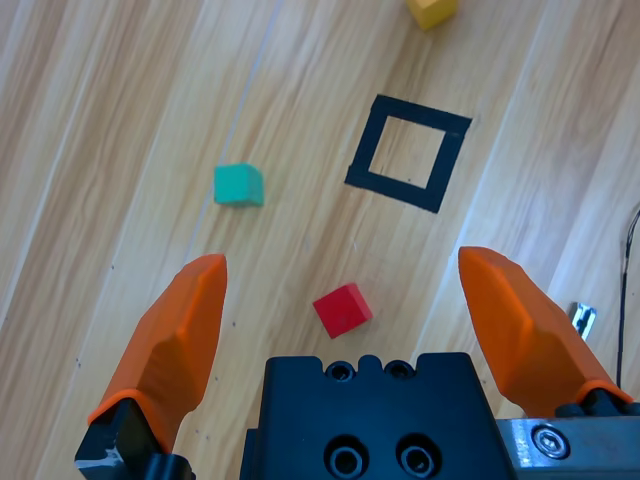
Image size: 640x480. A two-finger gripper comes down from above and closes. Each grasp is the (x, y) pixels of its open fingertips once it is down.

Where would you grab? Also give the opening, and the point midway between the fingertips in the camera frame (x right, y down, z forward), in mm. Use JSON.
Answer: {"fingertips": [[339, 344], [353, 273]], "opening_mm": 75, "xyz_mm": [28, 68, 404]}

